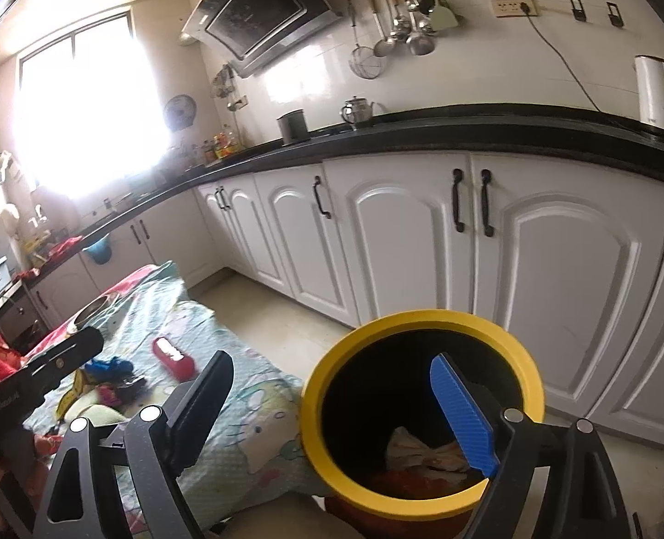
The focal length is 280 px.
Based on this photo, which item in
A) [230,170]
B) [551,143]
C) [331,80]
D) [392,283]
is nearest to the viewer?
[551,143]

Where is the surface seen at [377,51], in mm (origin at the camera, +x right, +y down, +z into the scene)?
(184, -890, 882)

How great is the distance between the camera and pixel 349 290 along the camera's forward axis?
909 millimetres

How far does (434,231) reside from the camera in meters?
0.567

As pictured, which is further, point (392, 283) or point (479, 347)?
point (392, 283)

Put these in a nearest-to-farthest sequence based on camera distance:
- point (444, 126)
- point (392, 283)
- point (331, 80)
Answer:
point (444, 126)
point (392, 283)
point (331, 80)

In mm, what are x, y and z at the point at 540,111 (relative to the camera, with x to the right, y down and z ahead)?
(661, -514, 605)

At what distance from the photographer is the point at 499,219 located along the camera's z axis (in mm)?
440

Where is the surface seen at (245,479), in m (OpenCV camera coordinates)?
(-0.080, 0.194, 0.199)

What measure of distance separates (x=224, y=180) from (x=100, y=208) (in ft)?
4.132

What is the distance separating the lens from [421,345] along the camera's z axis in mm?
373

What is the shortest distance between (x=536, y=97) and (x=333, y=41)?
90.1 centimetres

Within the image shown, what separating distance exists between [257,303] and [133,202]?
3.933 ft

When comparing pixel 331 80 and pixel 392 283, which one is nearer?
pixel 392 283

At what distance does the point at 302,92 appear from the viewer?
4.248ft

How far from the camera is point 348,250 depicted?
80.8 cm

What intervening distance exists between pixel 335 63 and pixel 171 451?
1.432 metres

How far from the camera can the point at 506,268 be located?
47.3 centimetres

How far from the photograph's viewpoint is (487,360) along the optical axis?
31.1 centimetres

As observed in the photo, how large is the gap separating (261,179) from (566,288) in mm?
954

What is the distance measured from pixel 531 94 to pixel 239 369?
1.068 m

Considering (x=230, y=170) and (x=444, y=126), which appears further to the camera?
(x=230, y=170)

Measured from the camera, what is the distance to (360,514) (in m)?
0.299
